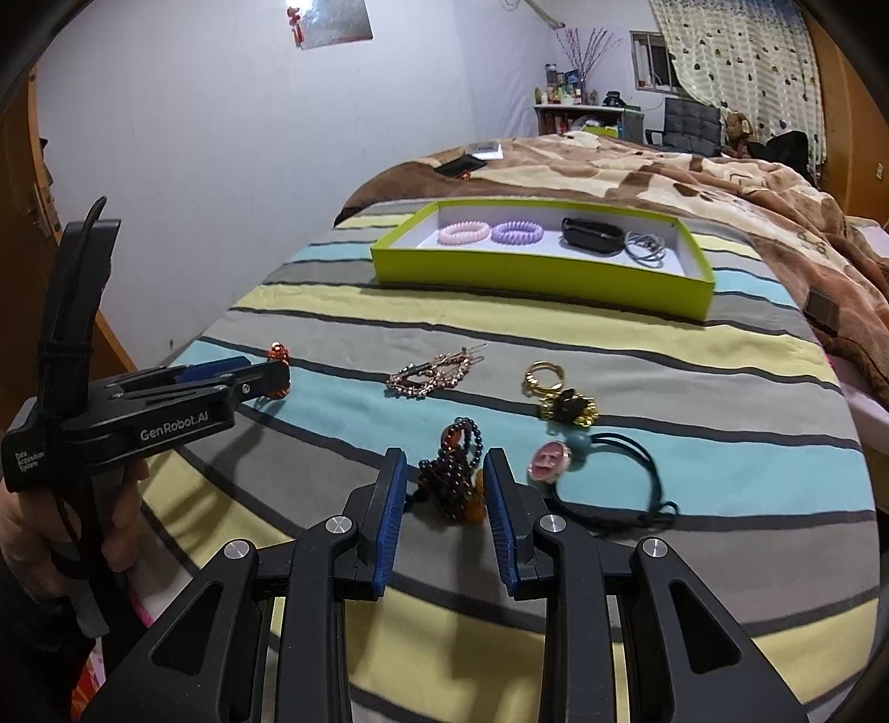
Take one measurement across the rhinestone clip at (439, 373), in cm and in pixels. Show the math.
Real size: about 5.6 cm
Opposite edges: (390, 390), (482, 359)
Apparent size = sqrt((482 - 390)^2 + (390 - 359)^2) = 97 px
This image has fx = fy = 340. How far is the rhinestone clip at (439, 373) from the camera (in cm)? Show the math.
Depth = focal length * real size / apparent size = 340 * 5.6 / 97 = 19.6 cm
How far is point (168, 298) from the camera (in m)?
1.104
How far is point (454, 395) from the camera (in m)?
0.185
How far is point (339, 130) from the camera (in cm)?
125.7
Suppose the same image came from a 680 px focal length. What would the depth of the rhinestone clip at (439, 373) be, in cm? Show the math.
Depth = focal length * real size / apparent size = 680 * 5.6 / 97 = 39.3 cm
